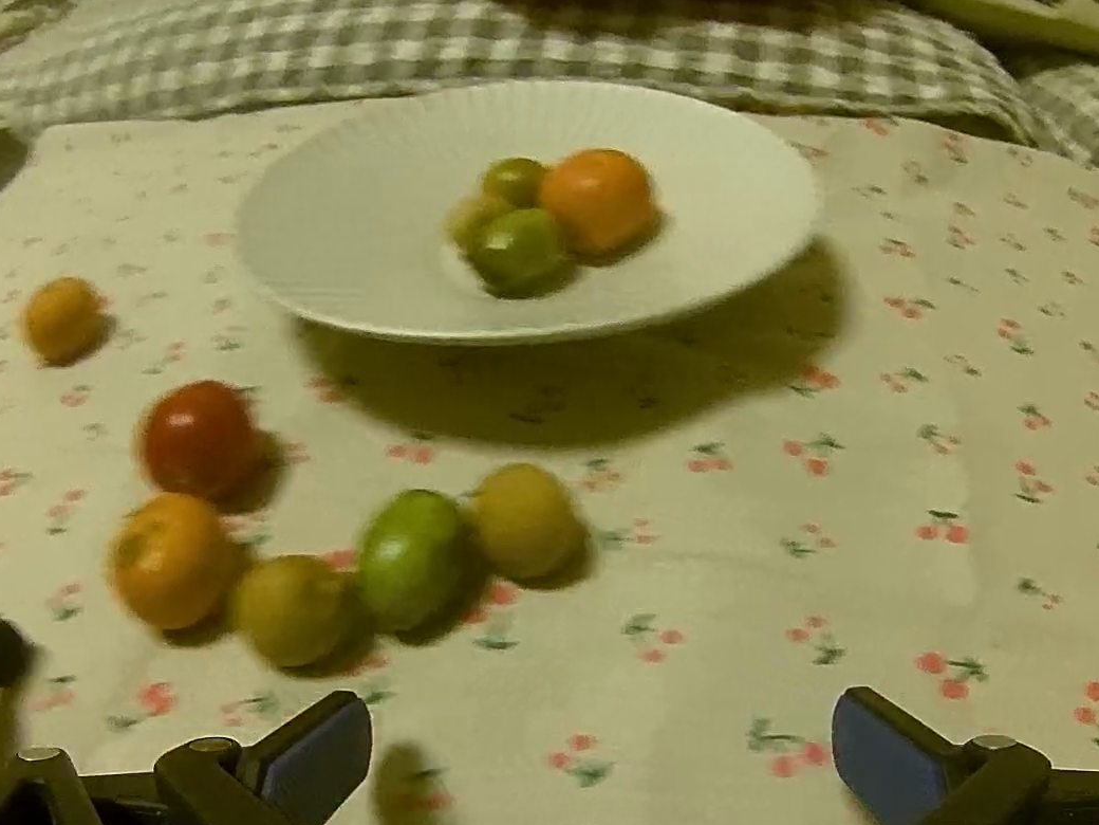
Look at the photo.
Would the orange fruit near [599, 196] lead if the orange fruit near [599, 196] and the yellow-green fruit near [528, 530] got reeled in toward the camera together? Answer in JSON. Answer: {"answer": "no"}
A tight bounding box around the orange fruit near [599, 196] must grow to also include the shiny red tomato near [200, 444]. Which side edge has to be pushed outward, the left or right one? Answer in JSON. Answer: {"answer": "left"}
If the image is revealed gradually from the bottom up, which of the orange fruit near [599, 196] or the yellow-green fruit near [528, 530] appears last? Answer in JSON. Answer: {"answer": "the orange fruit"}
If the image were mistakenly rotated 180 degrees, which side of centre would the shiny red tomato near [200, 444] land on, right or left? Answer in JSON. Answer: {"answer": "right"}
